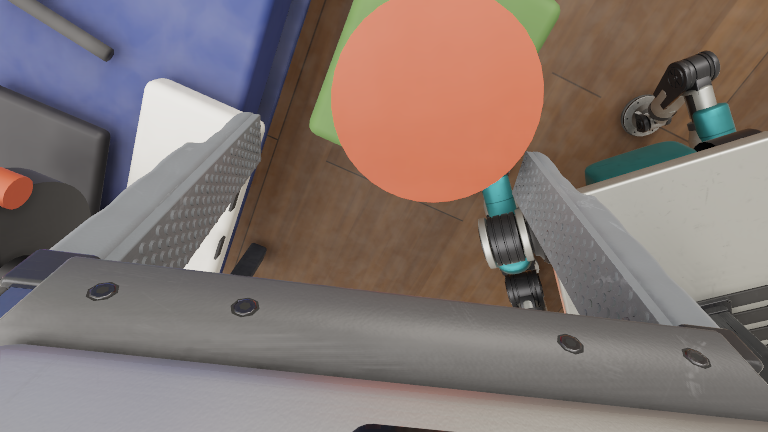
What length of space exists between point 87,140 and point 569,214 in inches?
14.17

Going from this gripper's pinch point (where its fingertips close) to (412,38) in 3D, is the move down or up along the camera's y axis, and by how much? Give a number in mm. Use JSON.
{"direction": "up", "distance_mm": 38}

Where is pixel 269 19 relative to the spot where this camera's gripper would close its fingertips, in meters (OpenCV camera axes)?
(-0.091, -0.119, 0.108)

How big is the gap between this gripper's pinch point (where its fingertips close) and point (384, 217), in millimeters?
988

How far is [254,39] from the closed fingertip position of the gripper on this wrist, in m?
0.181

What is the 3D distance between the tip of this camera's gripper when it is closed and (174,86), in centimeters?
20.8

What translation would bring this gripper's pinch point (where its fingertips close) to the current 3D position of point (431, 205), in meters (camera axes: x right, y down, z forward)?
(0.130, 0.000, 0.963)

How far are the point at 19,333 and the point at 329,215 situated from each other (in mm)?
1144

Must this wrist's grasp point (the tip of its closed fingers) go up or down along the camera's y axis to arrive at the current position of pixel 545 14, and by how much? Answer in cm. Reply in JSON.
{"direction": "up", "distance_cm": 9.1}

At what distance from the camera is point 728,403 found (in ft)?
0.224

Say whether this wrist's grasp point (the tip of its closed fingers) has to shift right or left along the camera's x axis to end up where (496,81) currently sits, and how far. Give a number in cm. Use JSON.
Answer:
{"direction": "right", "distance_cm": 4.1}

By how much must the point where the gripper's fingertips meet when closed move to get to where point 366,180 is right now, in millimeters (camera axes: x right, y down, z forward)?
(-52, -68, 941)

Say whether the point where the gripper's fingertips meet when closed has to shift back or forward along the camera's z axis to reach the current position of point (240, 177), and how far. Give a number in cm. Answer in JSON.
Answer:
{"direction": "back", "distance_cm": 2.9}

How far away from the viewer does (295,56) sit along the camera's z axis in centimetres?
101.9

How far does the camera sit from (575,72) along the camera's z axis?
998 millimetres

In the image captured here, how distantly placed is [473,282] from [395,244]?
272 mm

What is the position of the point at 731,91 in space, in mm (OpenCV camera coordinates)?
(836, -299, 997)

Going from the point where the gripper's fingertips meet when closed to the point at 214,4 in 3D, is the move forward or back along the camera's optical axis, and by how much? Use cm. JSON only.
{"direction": "forward", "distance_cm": 9.9}

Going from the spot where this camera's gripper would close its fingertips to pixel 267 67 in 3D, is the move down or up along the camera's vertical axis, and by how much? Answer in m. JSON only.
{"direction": "up", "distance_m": 0.099}

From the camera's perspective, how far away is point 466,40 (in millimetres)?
158
